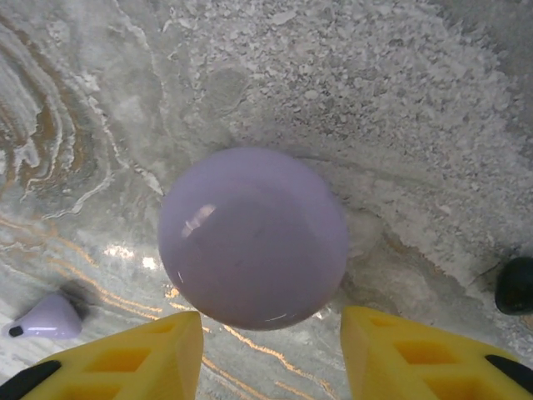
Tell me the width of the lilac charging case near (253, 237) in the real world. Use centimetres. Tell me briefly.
It's about 4.8 cm across.
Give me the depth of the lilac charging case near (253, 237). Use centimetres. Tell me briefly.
Roughly 7.7 cm from the viewpoint.
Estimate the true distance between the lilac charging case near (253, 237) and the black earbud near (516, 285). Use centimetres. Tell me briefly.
The distance is about 7.0 cm.
